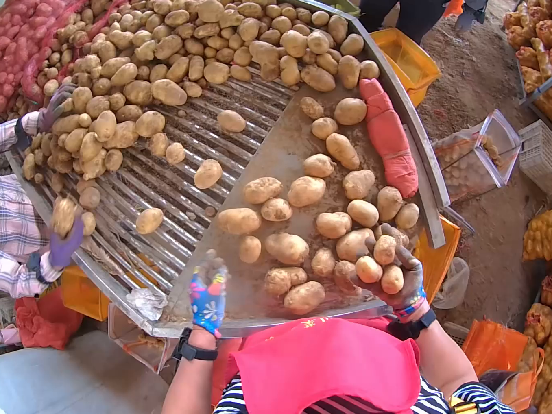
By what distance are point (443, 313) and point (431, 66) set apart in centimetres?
134.4

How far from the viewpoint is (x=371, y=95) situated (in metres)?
0.500

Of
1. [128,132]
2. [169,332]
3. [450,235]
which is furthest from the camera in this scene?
[450,235]

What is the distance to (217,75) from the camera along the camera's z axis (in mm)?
566

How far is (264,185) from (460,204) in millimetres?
1404

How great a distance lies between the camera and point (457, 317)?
1.178m

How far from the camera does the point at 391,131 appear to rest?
0.496m

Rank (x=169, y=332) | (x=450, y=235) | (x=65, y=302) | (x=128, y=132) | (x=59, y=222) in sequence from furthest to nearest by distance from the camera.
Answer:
1. (x=65, y=302)
2. (x=450, y=235)
3. (x=128, y=132)
4. (x=169, y=332)
5. (x=59, y=222)

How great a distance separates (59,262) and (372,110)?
2.686 ft

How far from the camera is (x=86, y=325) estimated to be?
1.260m

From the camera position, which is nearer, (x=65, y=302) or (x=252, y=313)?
(x=252, y=313)

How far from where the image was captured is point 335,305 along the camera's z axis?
52.3 cm

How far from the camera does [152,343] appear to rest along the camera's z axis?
886 mm

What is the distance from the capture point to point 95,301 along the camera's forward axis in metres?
0.850

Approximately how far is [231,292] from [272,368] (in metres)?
0.288

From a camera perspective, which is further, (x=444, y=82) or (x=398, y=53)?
(x=444, y=82)

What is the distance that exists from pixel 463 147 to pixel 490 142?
0.260 metres

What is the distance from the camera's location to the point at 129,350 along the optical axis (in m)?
0.741

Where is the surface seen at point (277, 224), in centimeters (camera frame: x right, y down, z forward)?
(0.4, 3.9, 54.7)

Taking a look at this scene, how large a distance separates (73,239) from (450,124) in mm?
2014

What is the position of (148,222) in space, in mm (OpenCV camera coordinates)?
(-292, 35, 520)

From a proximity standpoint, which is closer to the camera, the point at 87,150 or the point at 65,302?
the point at 87,150

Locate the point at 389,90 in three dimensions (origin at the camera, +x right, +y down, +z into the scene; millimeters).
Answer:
(300, -303, 553)
